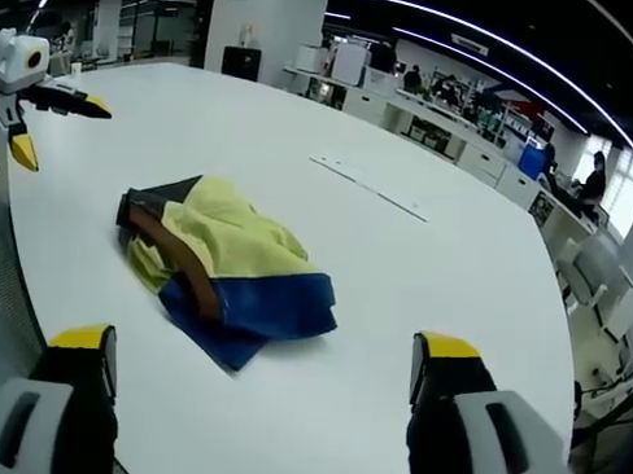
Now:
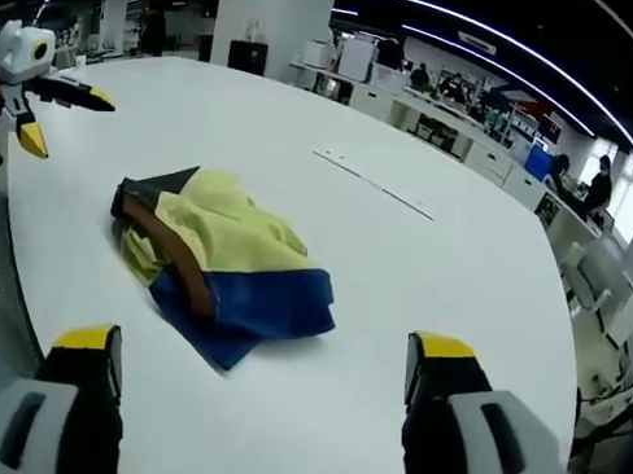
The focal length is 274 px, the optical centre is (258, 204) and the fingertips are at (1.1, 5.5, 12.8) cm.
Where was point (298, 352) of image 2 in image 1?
[303, 353]
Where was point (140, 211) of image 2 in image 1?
[147, 220]
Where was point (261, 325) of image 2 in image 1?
[267, 327]
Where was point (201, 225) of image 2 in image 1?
[208, 234]
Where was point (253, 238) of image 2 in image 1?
[257, 245]
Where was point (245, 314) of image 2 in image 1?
[252, 317]
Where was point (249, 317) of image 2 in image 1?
[256, 320]
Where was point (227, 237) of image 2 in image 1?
[232, 244]
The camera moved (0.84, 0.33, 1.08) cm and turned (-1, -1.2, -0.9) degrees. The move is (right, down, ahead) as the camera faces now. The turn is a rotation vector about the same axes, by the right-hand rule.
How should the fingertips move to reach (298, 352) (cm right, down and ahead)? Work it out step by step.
Match in image 1: (303, 353)
Lens distortion: too large to triangulate
Depth: about 21.0 cm
Right of the camera: about 3.5 cm
Down from the camera: about 12.8 cm
Offset = (right, down, depth) - fingertips = (3.5, 12.8, 21.0) - (1.1, 5.5, 12.8) = (2.4, 7.3, 8.2) cm
Would the fingertips close on that exact spot? no
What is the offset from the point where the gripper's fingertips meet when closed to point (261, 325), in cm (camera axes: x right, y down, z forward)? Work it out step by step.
Match in image 1: (267, 327)
Lens distortion: small
Corrected for the turn = (267, 327) rotated by (1, 1.2, 0.9) degrees = (271, 322)
Disparity in x = 271 - 261 = 10 px
Pixels from centre = 271 - 258 = 13 px
Depth = (focal length * move right - pixels from centre * move ahead) / disparity = (274 * 0.84 - 13 * 1.08) / 10 = (230.16 - 14.04) / 10 = 216.12 / 10 = 21.6 cm
Right of the camera: about 0.2 cm
Down from the camera: about 10.2 cm
Offset = (right, down, depth) - fingertips = (0.2, 10.2, 21.6) - (1.1, 5.5, 12.8) = (-0.9, 4.7, 8.8) cm
Would the fingertips close on that exact spot? no
